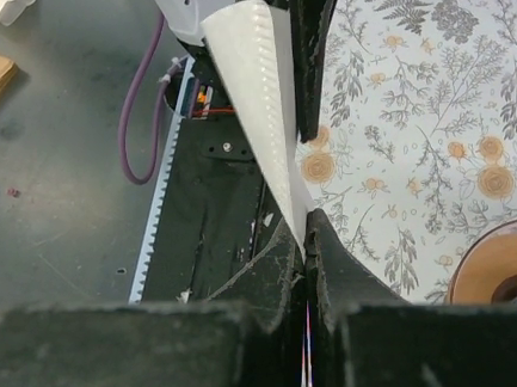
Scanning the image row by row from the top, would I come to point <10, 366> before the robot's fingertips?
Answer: No.
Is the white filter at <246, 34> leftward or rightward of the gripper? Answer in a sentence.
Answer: Horizontally, the white filter at <246, 34> is offset from the gripper to the left.
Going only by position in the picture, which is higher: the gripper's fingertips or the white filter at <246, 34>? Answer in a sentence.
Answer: The white filter at <246, 34> is higher in the picture.
